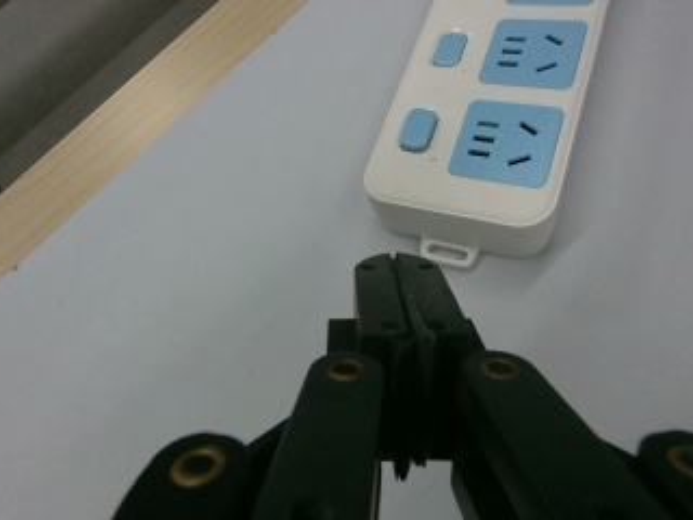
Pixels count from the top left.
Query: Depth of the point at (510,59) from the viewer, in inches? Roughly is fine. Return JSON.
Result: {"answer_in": 7}
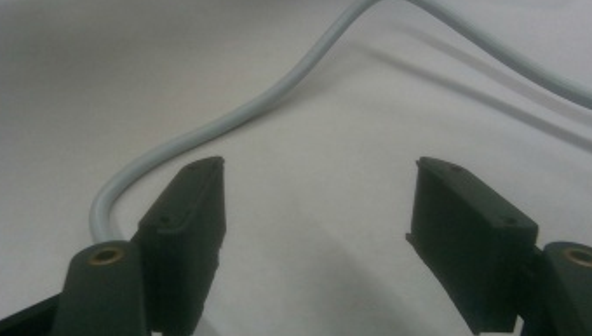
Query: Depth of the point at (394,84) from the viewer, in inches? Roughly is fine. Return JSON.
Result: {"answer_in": 8}
